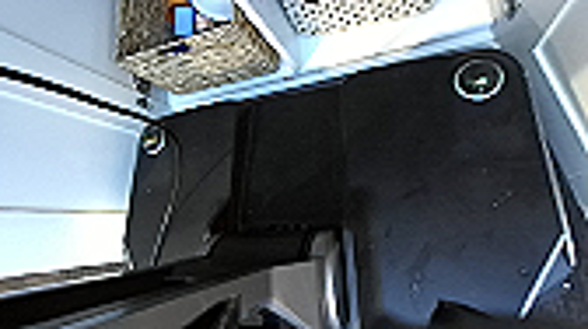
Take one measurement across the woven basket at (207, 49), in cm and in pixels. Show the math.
Physical size ≈ 35.6 cm
Endpoints: (121, 43), (274, 54)
Size in pixels = √((274 - 121)² + (54 - 43)²) = 153 px
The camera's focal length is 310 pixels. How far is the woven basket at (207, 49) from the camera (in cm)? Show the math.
Depth = focal length · physical size / size in pixels = 310 · 35.6 / 153 = 72.1 cm
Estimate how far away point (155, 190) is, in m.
0.572
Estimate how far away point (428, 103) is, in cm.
41.4
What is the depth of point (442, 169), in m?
0.385
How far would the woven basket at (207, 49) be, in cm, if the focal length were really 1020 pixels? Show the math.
Depth = focal length · physical size / size in pixels = 1020 · 35.6 / 153 = 237.3 cm
